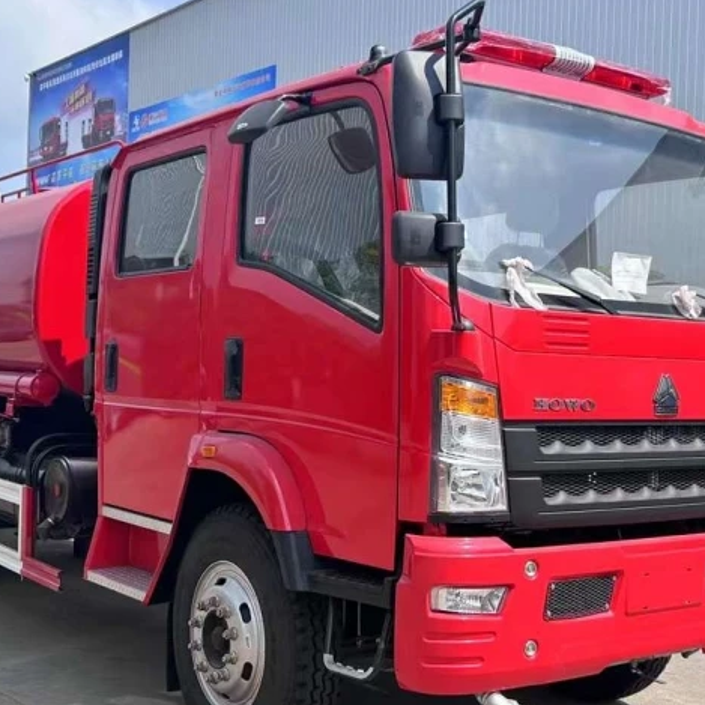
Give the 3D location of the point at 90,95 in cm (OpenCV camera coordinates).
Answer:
(-744, -728, 3294)

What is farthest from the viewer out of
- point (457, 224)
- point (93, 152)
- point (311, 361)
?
point (93, 152)

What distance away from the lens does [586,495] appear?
394 cm

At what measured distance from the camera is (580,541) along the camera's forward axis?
13.2 ft

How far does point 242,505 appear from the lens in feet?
14.9

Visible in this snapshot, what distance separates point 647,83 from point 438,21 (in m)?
17.5

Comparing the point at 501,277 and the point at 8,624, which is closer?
the point at 501,277

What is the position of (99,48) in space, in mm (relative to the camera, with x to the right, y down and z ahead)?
(-7147, -8563, 32877)

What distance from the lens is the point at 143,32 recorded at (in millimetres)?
30728

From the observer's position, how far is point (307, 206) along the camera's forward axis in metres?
4.33

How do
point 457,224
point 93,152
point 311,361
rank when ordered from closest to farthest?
point 457,224 → point 311,361 → point 93,152

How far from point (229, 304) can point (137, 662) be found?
2.43m

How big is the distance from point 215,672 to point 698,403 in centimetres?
212

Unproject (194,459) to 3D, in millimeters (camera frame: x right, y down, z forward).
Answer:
(-639, 432, 4613)

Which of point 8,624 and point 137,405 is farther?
point 8,624

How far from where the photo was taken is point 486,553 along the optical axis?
11.9 feet

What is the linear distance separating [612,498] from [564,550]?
1.09 ft

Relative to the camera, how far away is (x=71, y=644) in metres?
6.40

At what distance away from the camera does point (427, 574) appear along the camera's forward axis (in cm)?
359

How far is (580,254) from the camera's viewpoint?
163 inches

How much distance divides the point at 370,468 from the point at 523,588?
65 cm

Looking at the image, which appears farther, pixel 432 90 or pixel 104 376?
pixel 104 376

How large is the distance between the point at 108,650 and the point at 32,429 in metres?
1.43
